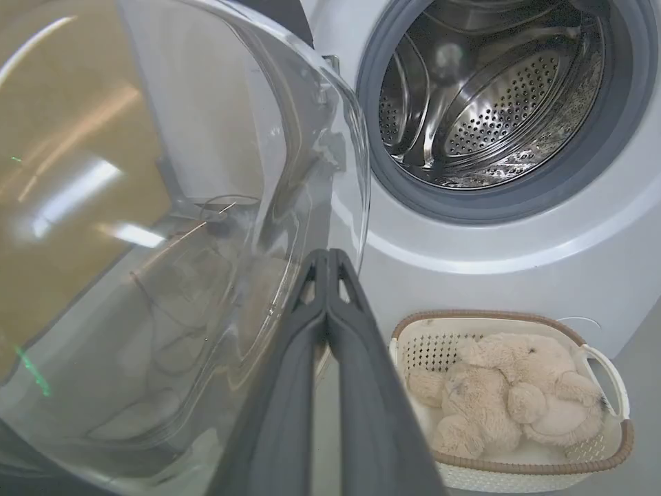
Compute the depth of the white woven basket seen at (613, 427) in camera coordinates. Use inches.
16.3
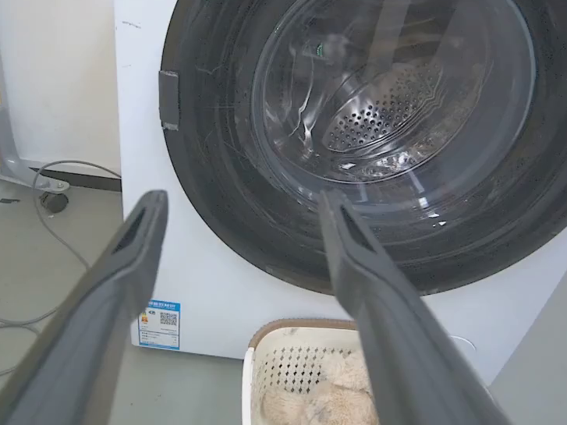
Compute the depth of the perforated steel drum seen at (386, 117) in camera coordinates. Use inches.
19.6
